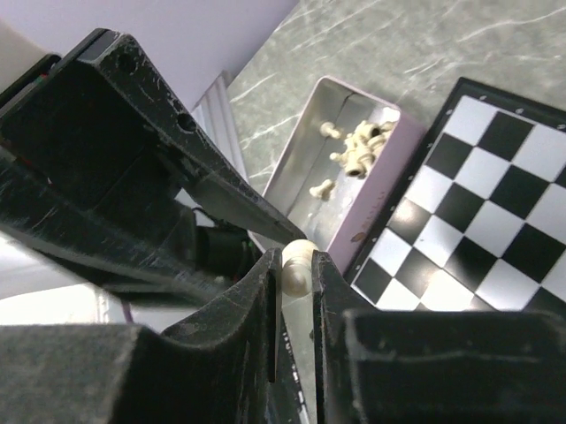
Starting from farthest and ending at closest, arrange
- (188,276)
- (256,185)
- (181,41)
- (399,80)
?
1. (181,41)
2. (256,185)
3. (399,80)
4. (188,276)

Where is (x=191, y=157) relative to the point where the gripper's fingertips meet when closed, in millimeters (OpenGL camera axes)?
(-47, 42, -26)

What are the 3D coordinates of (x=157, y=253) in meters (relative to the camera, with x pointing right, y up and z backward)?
(-0.051, -0.017, -0.163)

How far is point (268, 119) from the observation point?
52.2 cm

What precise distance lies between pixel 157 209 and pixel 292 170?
25.3 centimetres

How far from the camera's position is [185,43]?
1.842ft

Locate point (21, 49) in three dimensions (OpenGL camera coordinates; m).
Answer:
(-0.096, 0.061, -0.149)

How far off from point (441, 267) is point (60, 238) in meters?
0.259

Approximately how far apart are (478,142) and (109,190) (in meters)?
0.260

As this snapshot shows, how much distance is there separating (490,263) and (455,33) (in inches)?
8.28

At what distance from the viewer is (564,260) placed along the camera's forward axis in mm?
235

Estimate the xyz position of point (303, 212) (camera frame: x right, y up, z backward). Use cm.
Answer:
(2.5, 0.0, -44.3)

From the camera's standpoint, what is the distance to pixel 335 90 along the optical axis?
1.348ft

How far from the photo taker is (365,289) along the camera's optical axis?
13.70 inches

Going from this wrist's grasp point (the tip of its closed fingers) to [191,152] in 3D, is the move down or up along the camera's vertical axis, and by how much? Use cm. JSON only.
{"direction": "up", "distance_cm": 4.5}

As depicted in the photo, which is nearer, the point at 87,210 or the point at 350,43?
the point at 87,210

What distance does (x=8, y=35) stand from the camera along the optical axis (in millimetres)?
145

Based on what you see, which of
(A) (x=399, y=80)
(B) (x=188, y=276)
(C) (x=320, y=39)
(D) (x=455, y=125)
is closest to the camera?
(B) (x=188, y=276)

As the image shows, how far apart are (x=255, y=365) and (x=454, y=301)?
0.832 feet

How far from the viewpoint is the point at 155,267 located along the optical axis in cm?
16.0

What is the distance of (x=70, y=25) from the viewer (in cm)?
50.0

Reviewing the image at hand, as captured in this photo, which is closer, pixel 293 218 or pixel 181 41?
pixel 293 218

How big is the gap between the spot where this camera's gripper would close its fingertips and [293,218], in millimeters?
306

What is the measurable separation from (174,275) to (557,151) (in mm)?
257

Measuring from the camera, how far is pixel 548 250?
24.3 cm

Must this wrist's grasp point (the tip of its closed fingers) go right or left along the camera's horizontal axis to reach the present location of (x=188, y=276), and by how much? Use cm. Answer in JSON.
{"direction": "left", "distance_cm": 4.6}

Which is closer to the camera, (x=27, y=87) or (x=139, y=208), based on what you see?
(x=27, y=87)
